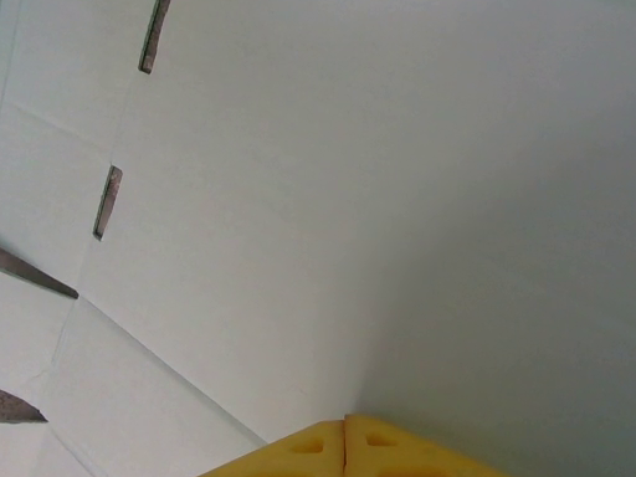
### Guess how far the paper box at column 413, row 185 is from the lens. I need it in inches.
3.5

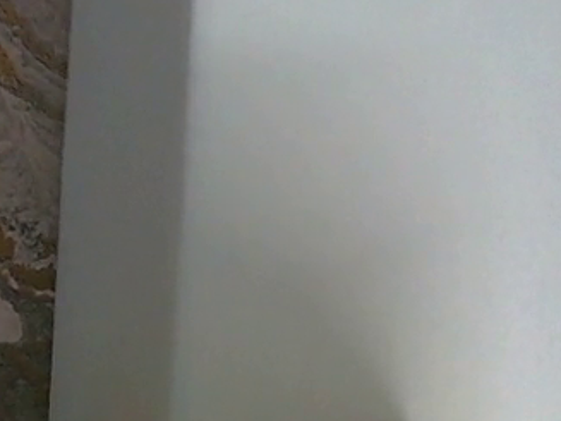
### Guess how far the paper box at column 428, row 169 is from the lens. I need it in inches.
3.7

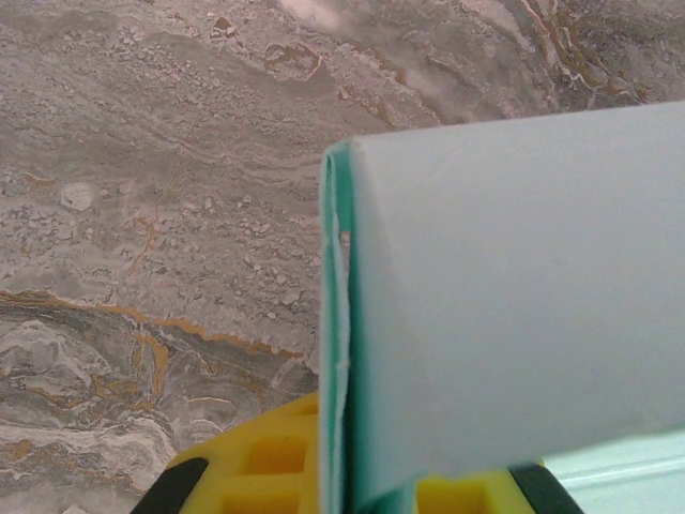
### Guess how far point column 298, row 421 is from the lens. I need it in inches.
3.0

